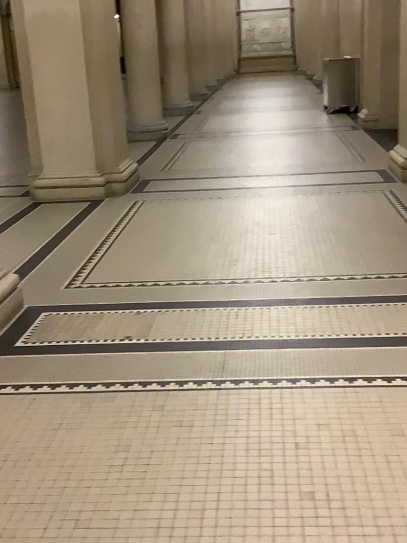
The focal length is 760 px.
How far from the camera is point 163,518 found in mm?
2374

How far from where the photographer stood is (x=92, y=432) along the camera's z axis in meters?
2.92

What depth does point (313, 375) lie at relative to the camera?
130 inches

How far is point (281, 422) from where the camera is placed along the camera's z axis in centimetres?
292

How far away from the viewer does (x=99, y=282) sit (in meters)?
4.64

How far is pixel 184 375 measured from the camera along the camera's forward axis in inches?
133

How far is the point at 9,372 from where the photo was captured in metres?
3.50

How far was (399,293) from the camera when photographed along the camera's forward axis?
13.8 feet

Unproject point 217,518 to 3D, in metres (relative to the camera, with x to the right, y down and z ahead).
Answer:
(0.04, 0.76, 2.35)

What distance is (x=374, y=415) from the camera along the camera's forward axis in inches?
115

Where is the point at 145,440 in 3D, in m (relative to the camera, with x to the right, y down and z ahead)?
(-0.21, 0.63, 2.85)
